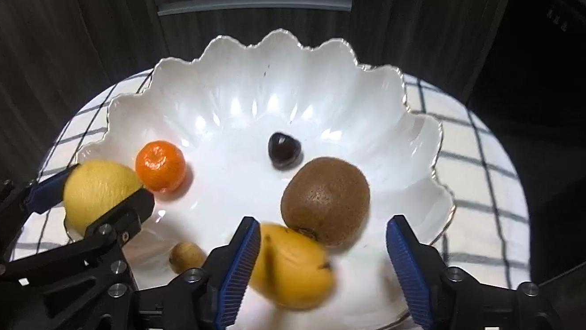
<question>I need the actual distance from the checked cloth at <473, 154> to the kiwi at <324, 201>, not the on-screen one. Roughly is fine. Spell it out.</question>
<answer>Nineteen centimetres.</answer>
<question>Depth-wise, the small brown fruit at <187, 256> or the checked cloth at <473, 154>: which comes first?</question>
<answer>The small brown fruit.</answer>
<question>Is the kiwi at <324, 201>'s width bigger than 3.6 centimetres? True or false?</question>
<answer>True.</answer>
